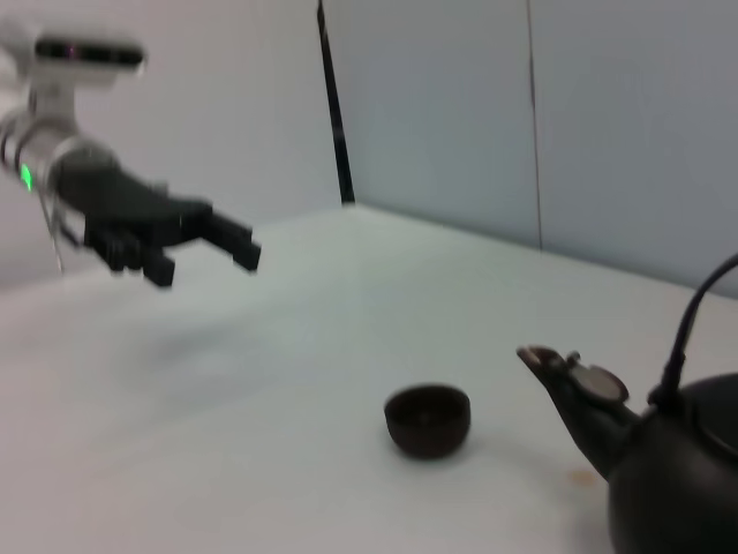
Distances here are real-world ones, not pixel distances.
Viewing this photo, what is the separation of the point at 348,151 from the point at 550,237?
400mm

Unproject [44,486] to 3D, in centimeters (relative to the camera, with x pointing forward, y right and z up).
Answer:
(42.4, -20.0, -12.5)

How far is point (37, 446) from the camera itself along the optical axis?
1.543ft

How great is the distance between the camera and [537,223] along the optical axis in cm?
75.0

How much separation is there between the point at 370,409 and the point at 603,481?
0.16 metres

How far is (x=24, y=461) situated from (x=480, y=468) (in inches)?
11.46

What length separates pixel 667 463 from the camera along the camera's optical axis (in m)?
0.27

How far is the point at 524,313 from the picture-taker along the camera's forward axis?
59.3cm

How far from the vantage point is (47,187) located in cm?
50.0

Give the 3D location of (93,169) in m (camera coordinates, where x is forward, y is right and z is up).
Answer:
(0.519, -0.208, 0.081)

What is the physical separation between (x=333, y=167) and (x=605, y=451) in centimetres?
77.4

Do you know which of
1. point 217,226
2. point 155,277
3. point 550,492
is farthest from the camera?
point 217,226

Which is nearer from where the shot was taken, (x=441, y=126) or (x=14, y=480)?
(x=14, y=480)

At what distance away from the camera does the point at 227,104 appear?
2.982 ft

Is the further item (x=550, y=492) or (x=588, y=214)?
(x=588, y=214)

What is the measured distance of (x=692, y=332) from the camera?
1.725 feet

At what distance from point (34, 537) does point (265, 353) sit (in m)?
0.23

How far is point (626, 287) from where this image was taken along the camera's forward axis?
62.5cm

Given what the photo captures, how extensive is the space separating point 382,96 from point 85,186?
1.630 feet

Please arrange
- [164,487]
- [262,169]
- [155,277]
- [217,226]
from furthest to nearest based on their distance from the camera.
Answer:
[262,169] > [217,226] > [155,277] > [164,487]

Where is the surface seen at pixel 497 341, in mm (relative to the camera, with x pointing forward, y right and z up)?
(549, 95, -49)

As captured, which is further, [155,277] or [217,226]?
[217,226]

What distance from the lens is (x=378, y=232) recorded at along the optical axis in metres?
0.89
